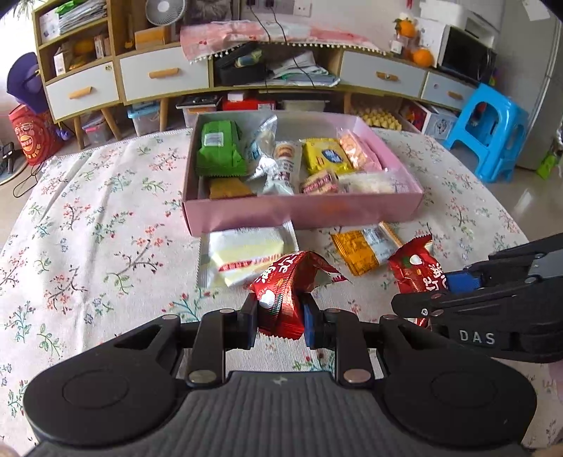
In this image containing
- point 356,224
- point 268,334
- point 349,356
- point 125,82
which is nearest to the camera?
point 349,356

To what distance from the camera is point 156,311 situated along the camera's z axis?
0.627 feet

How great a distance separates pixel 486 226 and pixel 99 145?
1387 millimetres

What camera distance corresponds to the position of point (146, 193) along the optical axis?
0.28m

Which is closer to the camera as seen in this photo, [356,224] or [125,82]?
[356,224]

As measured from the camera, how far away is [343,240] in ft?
0.80

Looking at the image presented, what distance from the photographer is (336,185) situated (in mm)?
248

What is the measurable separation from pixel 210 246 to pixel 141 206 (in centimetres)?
11.1

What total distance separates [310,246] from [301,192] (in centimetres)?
5.9

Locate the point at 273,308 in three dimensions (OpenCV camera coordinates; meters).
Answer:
(-0.003, 0.036, 0.134)

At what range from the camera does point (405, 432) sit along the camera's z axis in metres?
0.04

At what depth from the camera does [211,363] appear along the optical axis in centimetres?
6.6

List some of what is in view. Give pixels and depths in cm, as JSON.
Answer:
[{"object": "orange pack", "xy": [366, 249], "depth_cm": 23.8}, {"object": "green pack", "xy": [220, 149], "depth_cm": 26.9}, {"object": "pink box", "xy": [302, 210], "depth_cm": 24.1}, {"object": "red packet", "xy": [281, 291], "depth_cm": 13.5}, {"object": "white pack", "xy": [244, 254], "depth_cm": 21.8}]

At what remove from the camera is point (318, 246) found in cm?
25.0

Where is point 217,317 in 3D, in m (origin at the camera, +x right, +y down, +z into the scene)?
(-0.023, 0.030, 0.095)

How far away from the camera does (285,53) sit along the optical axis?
914 millimetres

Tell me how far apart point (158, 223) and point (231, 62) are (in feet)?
2.85

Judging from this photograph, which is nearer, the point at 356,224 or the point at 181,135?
the point at 356,224
